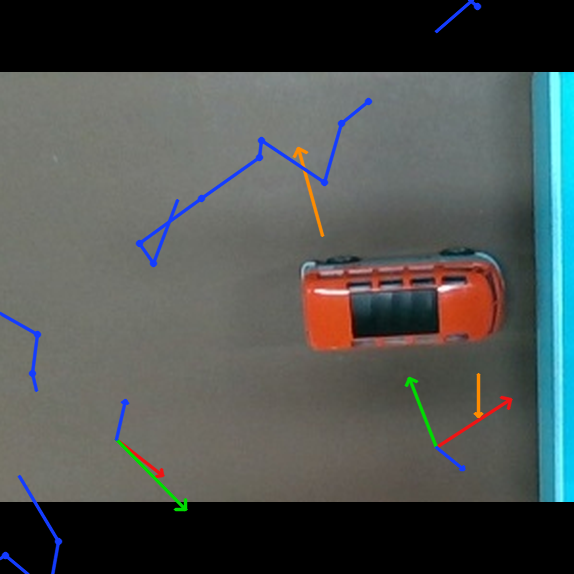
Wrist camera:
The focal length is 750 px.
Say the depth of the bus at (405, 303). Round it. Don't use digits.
forty-one centimetres
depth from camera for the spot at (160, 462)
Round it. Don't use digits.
fifty-one centimetres
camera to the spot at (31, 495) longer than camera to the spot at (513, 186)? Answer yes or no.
yes
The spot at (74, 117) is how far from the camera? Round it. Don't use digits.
forty-seven centimetres
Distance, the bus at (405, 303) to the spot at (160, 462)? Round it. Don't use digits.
twenty-one centimetres
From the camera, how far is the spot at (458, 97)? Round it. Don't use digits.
forty-four centimetres
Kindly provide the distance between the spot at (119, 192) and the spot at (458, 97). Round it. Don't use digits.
twenty-one centimetres
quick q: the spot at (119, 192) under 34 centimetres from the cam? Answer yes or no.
no
